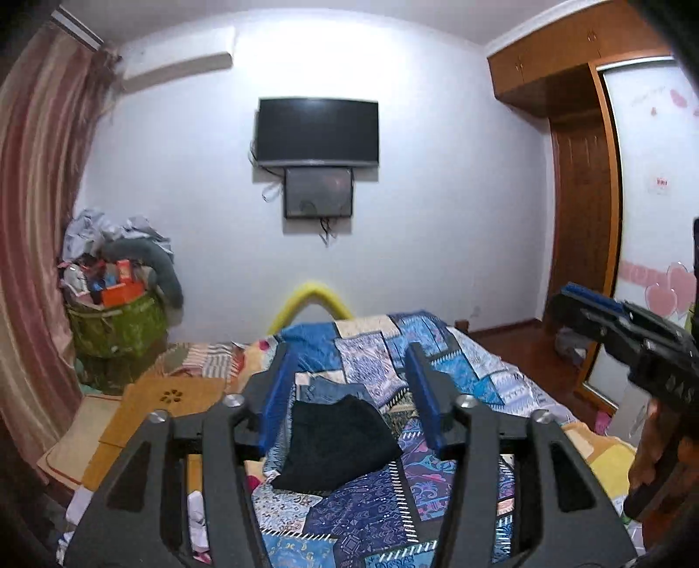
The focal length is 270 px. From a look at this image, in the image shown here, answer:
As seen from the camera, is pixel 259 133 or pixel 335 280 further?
pixel 335 280

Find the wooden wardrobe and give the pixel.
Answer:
[581, 210]

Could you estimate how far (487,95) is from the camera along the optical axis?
5.213 feet

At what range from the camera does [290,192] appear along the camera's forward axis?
142.9 cm

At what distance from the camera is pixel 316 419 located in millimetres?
549

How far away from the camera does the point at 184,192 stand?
1.34 meters

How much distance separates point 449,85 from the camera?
4.962 feet

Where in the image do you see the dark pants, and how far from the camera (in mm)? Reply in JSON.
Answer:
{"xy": [337, 441], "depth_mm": 480}

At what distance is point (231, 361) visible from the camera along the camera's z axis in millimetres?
917

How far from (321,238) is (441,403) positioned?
1.57 meters

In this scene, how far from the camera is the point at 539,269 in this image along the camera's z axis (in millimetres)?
2117

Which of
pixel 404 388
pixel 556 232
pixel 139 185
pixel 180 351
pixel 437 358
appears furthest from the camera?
pixel 556 232

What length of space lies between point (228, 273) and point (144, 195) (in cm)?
79.2

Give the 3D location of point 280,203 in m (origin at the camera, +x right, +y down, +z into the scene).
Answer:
(-0.414, -0.461, 1.499)

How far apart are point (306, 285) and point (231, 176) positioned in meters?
0.81

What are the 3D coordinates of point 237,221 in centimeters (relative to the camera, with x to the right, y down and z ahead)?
(-67.1, -35.8, 146.4)

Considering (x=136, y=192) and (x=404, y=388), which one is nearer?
(x=404, y=388)

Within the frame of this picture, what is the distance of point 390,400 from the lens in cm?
65.8

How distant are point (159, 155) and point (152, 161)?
5.7 cm

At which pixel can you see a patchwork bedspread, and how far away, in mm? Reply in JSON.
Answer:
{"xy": [463, 358], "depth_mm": 787}
